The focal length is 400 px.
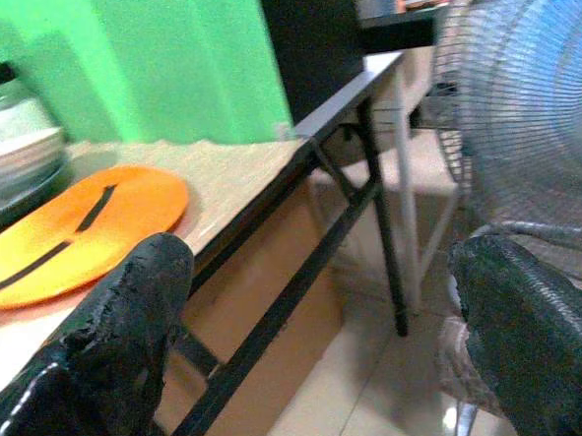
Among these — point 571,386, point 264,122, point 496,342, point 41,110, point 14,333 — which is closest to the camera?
point 571,386

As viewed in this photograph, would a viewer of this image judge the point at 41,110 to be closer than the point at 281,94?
No

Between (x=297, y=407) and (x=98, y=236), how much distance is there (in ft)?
2.235

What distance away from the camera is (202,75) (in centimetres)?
47.0

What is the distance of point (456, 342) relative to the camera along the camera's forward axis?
0.527 m

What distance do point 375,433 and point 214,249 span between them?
2.221ft

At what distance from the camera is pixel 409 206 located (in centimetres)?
92.2

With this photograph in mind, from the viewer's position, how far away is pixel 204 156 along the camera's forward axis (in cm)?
49.7

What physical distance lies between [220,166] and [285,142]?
0.264 ft

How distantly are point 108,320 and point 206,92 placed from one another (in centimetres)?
45.5

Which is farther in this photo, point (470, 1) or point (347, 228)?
point (347, 228)

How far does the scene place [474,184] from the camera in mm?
484

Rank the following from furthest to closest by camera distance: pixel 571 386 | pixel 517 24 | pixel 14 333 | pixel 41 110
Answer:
pixel 41 110
pixel 517 24
pixel 14 333
pixel 571 386

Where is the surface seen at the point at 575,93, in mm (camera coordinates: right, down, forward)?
(270, -118, 372)

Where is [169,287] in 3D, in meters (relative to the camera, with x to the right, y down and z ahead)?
(-0.026, 0.015, 0.087)

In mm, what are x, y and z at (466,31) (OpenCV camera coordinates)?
(183, -194, 411)

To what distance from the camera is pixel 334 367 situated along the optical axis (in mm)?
950

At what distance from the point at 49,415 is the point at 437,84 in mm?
489

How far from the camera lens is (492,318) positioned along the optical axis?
8.1 cm

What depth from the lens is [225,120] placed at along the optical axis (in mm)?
492

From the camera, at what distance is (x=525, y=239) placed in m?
0.474

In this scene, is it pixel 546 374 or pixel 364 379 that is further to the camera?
pixel 364 379
